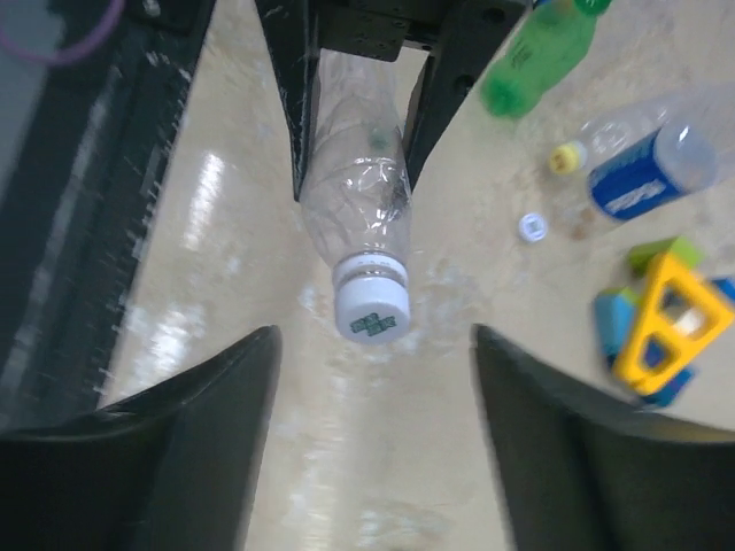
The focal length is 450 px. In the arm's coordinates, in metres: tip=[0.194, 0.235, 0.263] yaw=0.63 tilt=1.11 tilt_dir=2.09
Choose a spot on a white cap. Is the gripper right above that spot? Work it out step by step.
White cap: at (371, 303)
Going straight down, the gripper lands at: (355, 344)
Error right in the image ≈ 0.004 m
Error up in the image ≈ 0.013 m
Image right, in the arm's axes = (cos(yaw), sin(yaw)) = (cos(0.63), sin(0.63)) = (0.808, 0.589)
Image up, in the arm's axes = (-sin(yaw), cos(yaw)) = (-0.589, 0.808)
Move = error right × image right + error up × image up = 0.004 × (0.808, 0.589) + 0.013 × (-0.589, 0.808) = (-0.004, 0.013) m
Target = tip + move = (0.194, 0.235) + (-0.004, 0.013) = (0.190, 0.248) m
Distance to move = √((-0.004)² + 0.013²) = 0.014 m
Lined up (within 0.02 m)? 0.014 < 0.02, so yes
